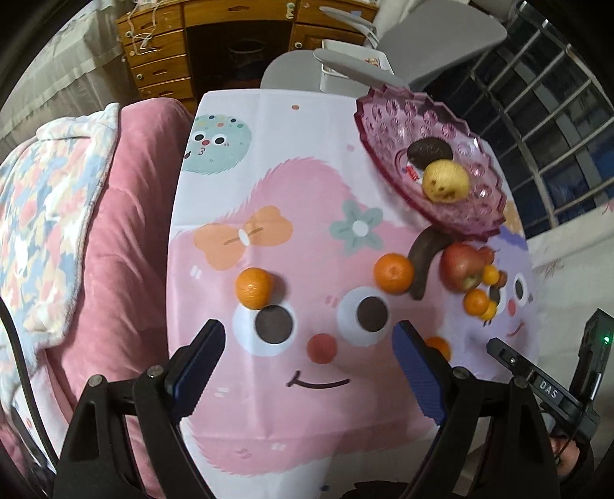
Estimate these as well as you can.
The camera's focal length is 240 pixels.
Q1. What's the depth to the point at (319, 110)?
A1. 33.0 centimeters

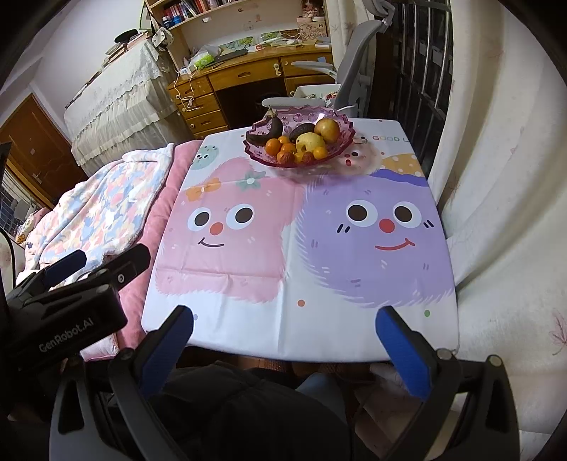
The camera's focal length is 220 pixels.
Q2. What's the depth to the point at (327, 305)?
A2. 35.8 centimeters

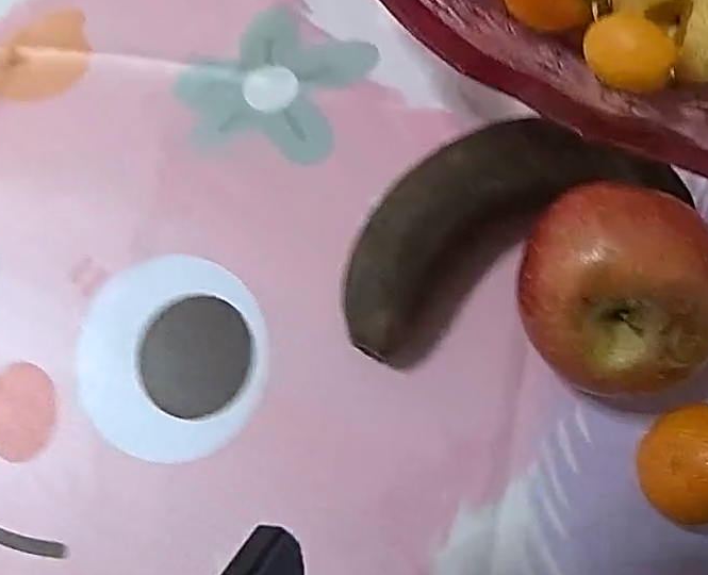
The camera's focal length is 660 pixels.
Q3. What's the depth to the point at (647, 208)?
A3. 17.1 centimeters

